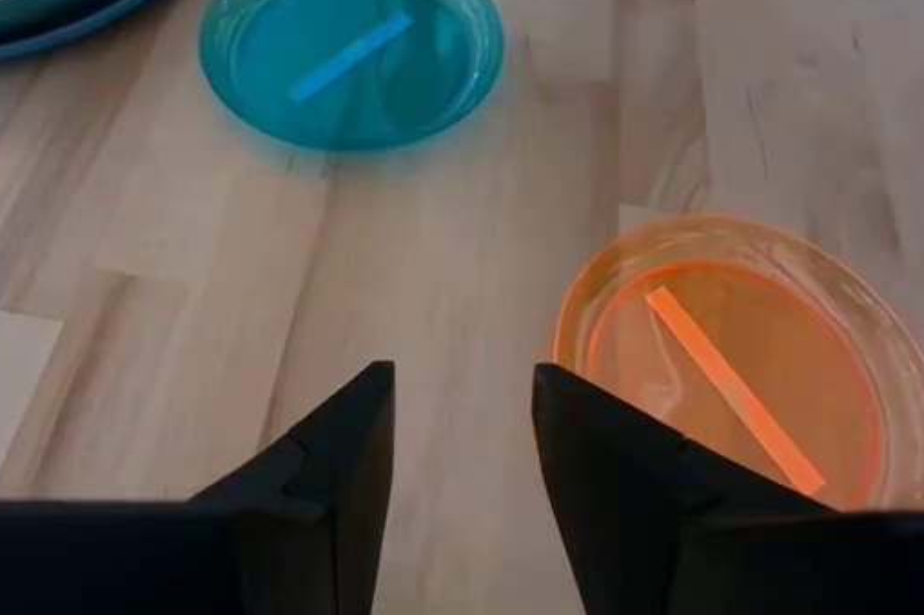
The orange plate at (x=743, y=361) is located 189 mm from the end effector's fingertips.
